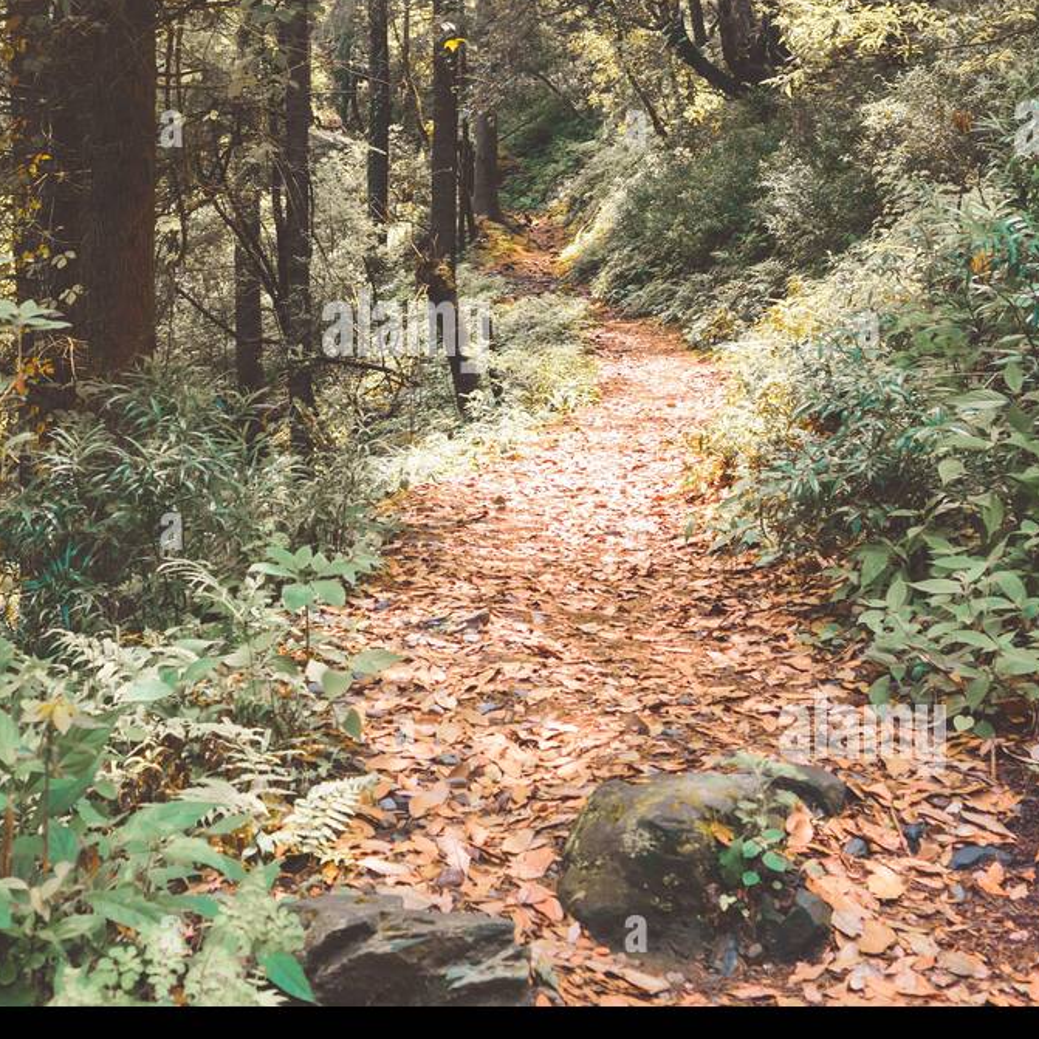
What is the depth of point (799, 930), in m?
3.943
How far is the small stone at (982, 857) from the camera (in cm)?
430.9
